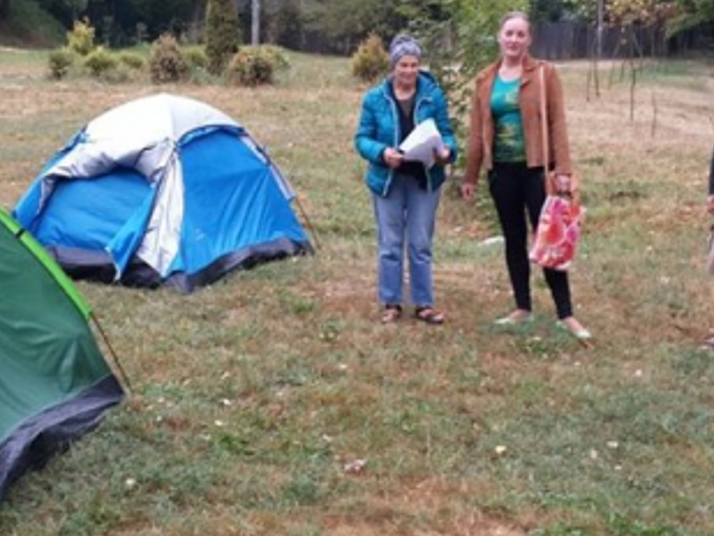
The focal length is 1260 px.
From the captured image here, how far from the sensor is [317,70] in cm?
2780

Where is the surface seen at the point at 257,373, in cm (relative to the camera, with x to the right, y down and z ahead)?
(-47, 50, 598)

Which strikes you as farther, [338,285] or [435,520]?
[338,285]

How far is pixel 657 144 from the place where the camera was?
16087mm

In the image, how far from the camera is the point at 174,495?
15.0 feet

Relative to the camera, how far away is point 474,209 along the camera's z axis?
10424 mm

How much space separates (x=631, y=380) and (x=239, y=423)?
1.95 metres

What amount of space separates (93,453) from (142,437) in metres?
0.28

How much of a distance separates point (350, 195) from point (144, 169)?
146 inches

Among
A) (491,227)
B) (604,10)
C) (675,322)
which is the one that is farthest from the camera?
(604,10)

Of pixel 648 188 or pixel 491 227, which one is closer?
pixel 491 227

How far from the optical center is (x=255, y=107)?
60.1 feet

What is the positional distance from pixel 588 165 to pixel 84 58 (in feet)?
39.7

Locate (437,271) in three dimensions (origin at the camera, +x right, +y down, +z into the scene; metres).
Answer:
(0.53, 0.02, 8.36)

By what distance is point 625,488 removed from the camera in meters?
4.79

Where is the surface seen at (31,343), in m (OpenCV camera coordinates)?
(-1.30, 0.30, 4.98)

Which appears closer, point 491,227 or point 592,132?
point 491,227

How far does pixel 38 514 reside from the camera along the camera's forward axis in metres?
4.34

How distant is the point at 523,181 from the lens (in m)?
6.63

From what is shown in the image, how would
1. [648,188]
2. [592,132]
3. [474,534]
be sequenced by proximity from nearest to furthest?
[474,534] → [648,188] → [592,132]

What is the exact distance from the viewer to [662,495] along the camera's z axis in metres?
4.76

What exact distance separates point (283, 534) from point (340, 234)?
17.6 feet

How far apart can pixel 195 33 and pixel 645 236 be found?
122ft
